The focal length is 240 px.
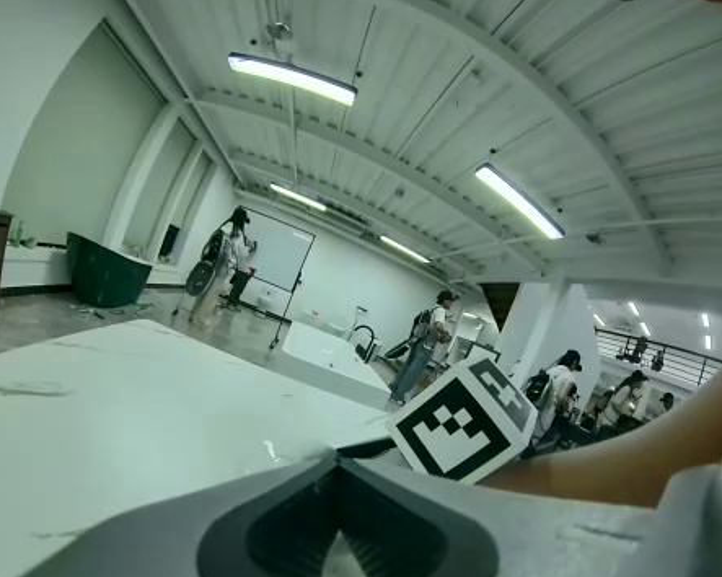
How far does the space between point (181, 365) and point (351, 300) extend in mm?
4223

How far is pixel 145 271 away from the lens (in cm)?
227.4

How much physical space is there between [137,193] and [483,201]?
4.339 meters

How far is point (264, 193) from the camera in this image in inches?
185.23

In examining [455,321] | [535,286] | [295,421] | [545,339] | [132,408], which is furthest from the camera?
[455,321]

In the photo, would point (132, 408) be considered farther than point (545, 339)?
No

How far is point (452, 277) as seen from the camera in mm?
4789

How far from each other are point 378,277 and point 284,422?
436.4cm

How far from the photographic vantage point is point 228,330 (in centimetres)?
309.0

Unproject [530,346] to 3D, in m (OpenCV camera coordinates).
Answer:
(2.393, 0.720, 3.079)

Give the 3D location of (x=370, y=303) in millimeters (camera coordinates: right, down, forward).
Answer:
(185, 286, 4620)

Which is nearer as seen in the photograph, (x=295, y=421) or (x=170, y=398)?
(x=170, y=398)

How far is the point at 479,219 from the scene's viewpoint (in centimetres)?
323.9

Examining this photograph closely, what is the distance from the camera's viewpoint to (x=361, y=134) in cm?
280.6

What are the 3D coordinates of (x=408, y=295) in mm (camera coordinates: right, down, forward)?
(897, 129, 4690)

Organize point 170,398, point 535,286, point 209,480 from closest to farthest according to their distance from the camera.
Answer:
point 209,480 < point 170,398 < point 535,286

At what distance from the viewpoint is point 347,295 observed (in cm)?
458.0

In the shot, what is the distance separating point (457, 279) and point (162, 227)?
514.7cm

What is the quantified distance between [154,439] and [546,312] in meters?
4.066

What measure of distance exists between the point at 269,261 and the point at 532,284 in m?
4.150

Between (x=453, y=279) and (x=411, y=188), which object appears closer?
(x=411, y=188)

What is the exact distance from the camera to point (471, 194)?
305.6 centimetres

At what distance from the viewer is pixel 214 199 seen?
4.380m
